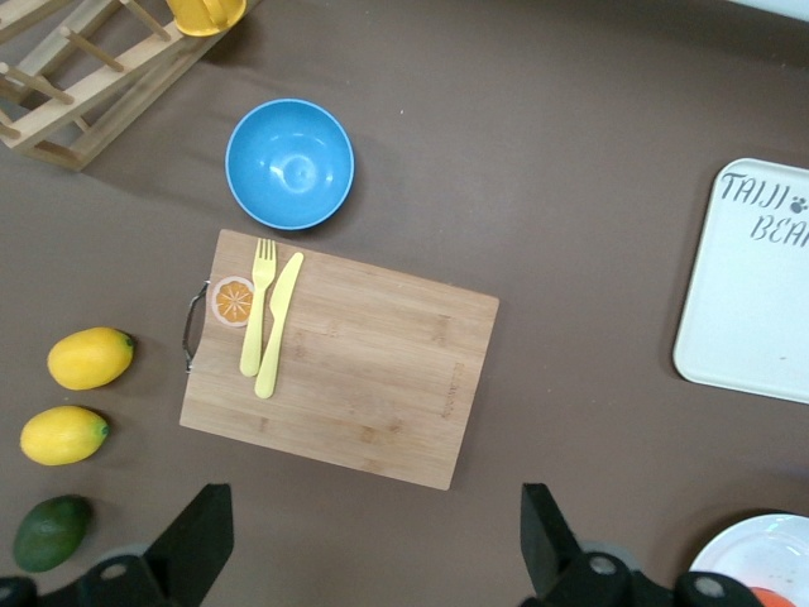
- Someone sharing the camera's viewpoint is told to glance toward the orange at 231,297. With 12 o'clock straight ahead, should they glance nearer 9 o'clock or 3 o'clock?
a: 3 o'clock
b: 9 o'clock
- b: 9 o'clock
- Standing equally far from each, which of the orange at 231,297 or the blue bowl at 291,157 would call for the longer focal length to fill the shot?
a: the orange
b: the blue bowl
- a: the orange
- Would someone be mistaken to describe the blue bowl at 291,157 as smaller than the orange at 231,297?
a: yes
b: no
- a: yes
